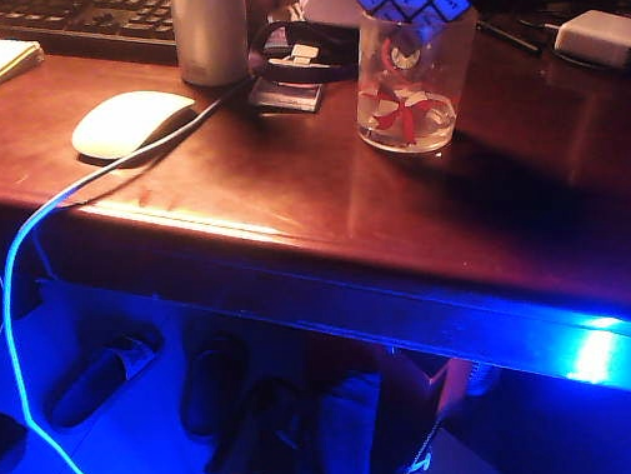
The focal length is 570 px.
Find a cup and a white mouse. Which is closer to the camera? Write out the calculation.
Cup: at (412, 65), depth ≈ 38.5 cm
White mouse: at (133, 119), depth ≈ 43.5 cm
Compare the depths: 38.5 < 43.5
Closer: cup
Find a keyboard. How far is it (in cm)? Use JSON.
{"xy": [113, 16], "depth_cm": 60.5}
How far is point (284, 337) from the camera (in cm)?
131.3
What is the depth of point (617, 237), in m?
0.337
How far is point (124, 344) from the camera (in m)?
1.238
